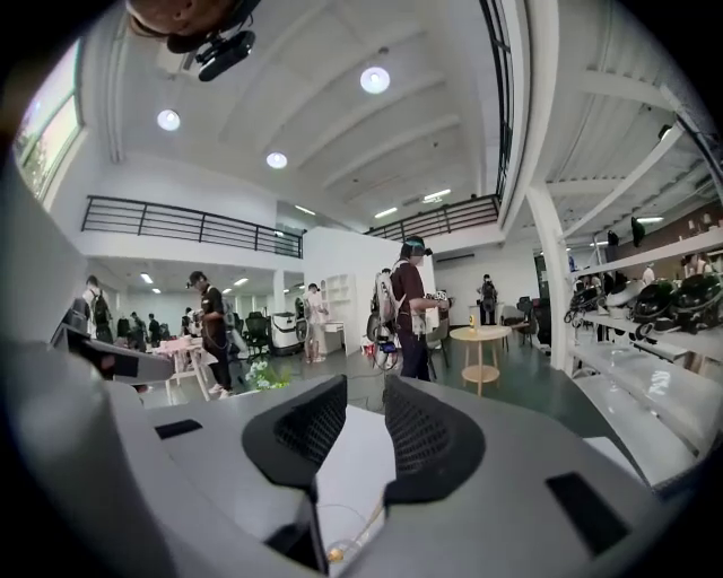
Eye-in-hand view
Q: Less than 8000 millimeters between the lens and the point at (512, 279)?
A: yes
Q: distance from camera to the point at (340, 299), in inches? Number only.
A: 187.3
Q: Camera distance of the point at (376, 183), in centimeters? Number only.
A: 714.5
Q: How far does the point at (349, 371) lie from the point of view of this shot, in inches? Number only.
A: 117.2
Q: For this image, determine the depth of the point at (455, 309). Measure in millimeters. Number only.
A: 5691
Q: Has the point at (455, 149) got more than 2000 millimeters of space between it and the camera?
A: yes
